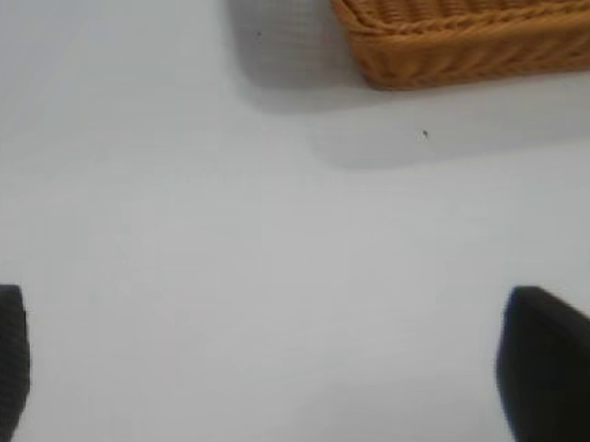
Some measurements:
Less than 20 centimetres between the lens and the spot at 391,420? No
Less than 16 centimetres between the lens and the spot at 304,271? No
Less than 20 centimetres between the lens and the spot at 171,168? No
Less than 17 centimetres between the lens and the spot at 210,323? No
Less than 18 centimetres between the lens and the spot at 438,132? No
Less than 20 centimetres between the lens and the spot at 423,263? No
